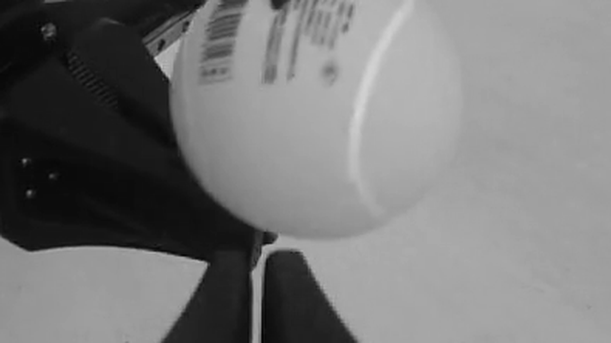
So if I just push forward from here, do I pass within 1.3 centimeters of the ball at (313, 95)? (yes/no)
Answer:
No
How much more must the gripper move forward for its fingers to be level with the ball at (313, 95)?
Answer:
1.0 centimeters or so.
